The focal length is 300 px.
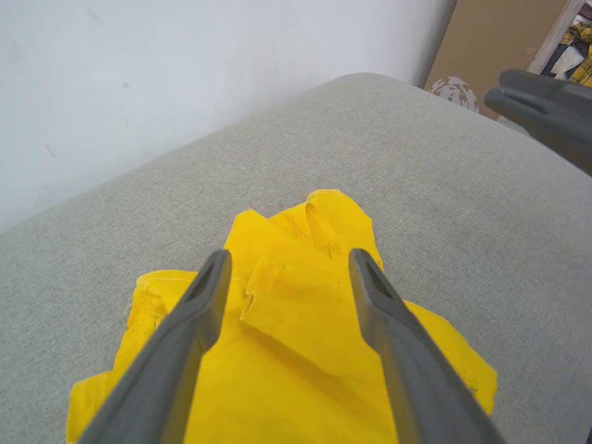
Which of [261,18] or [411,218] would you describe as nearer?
[411,218]

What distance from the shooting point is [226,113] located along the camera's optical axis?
56.7 cm

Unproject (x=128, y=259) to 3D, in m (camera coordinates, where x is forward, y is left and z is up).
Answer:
(0.264, 0.147, -0.033)

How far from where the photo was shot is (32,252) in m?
0.269

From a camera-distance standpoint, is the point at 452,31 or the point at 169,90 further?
the point at 452,31

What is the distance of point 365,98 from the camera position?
0.513 meters

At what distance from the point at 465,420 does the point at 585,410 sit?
0.837 ft

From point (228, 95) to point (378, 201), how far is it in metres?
0.361

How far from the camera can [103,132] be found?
1.436 feet

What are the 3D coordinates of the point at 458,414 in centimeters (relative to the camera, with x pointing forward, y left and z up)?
(5.3, -3.0, -3.6)

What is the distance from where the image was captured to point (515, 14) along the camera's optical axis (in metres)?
0.637

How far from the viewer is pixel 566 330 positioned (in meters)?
0.239

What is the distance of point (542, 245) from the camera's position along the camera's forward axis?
0.301 meters

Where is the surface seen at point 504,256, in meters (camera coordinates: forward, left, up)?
(0.290, -0.206, -0.034)

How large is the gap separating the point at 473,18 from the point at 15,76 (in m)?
0.886

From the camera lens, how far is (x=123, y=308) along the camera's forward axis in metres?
0.232

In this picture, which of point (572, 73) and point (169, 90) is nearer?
point (169, 90)

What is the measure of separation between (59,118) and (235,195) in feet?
0.891

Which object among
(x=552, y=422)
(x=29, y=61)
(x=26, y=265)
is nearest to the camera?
(x=552, y=422)

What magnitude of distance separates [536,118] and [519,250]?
0.555 ft

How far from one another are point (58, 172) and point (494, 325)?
557 mm

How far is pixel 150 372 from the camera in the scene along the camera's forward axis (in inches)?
2.40

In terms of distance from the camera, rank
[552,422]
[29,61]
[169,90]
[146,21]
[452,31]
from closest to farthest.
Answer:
[552,422] → [29,61] → [146,21] → [169,90] → [452,31]
